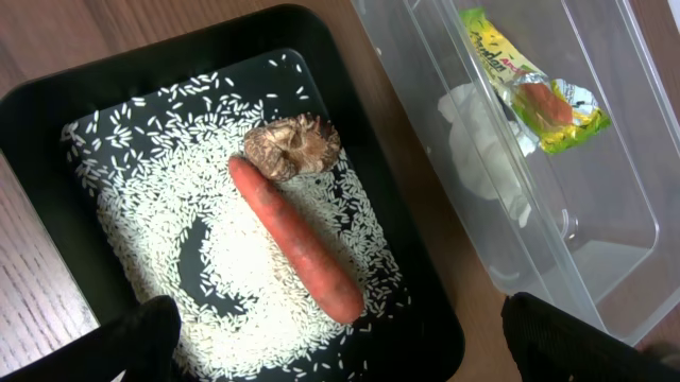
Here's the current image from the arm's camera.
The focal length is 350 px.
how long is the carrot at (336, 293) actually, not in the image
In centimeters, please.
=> I'd say 13.4 cm.
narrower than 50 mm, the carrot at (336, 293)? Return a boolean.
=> true
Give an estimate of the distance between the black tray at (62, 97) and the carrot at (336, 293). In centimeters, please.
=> About 19.6 cm apart.
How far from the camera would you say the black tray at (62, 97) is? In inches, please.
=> Around 7.5 in.
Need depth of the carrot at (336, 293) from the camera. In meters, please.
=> 0.224 m.
